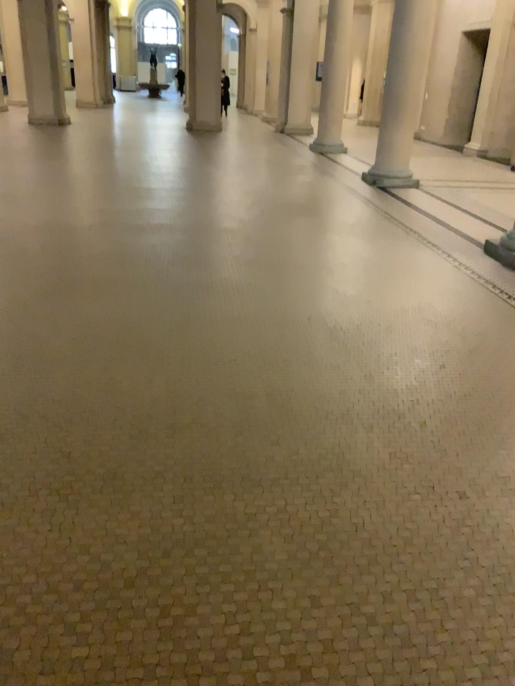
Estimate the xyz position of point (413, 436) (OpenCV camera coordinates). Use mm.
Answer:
(743, 481, 2699)

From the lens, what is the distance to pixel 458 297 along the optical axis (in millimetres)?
4531

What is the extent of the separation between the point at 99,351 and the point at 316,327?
1.44 metres

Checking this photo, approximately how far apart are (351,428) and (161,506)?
1.02 meters

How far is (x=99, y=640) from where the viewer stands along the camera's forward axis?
1.65m

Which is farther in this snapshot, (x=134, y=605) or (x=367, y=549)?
(x=367, y=549)

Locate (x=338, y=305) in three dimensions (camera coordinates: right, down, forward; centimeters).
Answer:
(61, -22, 425)

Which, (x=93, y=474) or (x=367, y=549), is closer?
(x=367, y=549)

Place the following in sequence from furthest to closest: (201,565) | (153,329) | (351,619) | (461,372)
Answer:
(153,329) > (461,372) > (201,565) > (351,619)

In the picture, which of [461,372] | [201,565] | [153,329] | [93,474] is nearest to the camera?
[201,565]

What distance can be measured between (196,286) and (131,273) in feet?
1.95

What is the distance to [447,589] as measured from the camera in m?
1.88

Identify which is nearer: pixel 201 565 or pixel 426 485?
pixel 201 565

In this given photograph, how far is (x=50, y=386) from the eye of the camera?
9.77 feet

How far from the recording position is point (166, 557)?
1.95 meters

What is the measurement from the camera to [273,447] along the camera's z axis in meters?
2.57

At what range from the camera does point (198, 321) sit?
12.7ft

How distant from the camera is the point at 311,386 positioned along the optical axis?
3117 millimetres

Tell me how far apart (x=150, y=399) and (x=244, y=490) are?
836 millimetres

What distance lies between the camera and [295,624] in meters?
1.73

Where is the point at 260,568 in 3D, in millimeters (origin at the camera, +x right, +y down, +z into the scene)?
(13, 787, 1923)

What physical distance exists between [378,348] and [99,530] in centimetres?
213

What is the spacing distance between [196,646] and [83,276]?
3426 mm
